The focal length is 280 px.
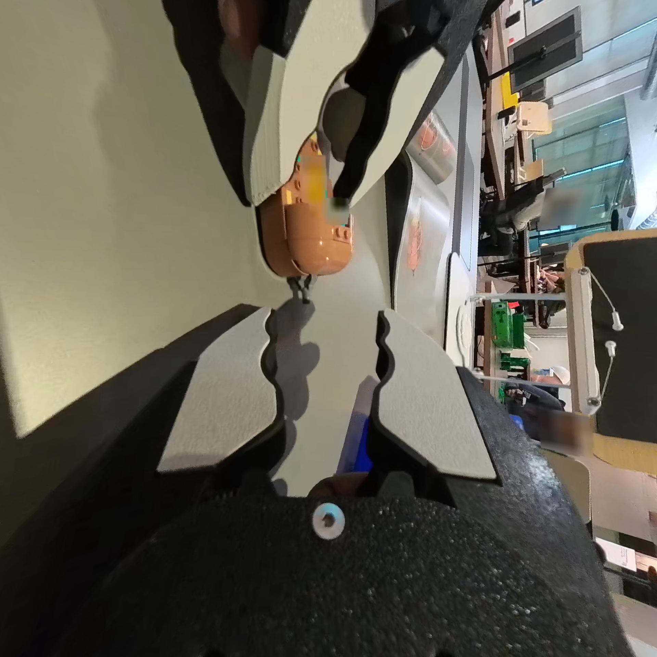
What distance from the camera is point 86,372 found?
3.48 inches

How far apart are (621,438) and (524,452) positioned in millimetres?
449

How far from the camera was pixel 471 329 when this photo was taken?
0.491 m

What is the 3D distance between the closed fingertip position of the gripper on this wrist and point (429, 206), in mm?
217

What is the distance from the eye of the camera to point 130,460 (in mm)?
63

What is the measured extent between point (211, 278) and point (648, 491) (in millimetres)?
7229

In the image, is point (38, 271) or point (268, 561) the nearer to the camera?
point (268, 561)

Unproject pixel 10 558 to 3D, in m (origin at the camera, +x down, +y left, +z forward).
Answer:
(0.062, 0.086, 0.075)

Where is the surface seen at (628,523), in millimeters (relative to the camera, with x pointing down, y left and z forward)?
(3173, -4875, 4481)

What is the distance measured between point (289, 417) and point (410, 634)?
0.405 ft

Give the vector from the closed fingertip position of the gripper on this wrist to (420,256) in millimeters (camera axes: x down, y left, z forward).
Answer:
(-70, -100, 155)

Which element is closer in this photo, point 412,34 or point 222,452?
point 222,452

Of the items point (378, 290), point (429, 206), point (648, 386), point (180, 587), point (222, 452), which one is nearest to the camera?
point (180, 587)

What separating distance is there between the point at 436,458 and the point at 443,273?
1.261ft

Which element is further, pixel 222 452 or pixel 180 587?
pixel 222 452

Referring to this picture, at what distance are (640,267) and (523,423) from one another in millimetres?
1725

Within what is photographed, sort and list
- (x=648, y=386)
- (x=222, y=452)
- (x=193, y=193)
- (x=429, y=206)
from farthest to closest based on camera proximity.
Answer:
(x=648, y=386)
(x=429, y=206)
(x=193, y=193)
(x=222, y=452)

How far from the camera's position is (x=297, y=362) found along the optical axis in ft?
0.536

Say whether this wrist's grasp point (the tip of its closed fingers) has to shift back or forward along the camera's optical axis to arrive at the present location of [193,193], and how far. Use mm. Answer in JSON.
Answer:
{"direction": "back", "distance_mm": 27}

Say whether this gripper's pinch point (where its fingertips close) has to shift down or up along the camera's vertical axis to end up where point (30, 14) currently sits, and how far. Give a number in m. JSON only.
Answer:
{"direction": "up", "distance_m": 0.084}

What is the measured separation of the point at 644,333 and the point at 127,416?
568 millimetres

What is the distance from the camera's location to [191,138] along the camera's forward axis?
0.117 metres

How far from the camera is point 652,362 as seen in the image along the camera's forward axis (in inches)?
14.19

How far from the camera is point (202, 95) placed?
122 millimetres

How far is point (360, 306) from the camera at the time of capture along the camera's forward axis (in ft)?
0.724

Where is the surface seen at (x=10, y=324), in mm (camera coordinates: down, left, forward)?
(-1, 88, 76)

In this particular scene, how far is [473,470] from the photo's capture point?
0.207 ft
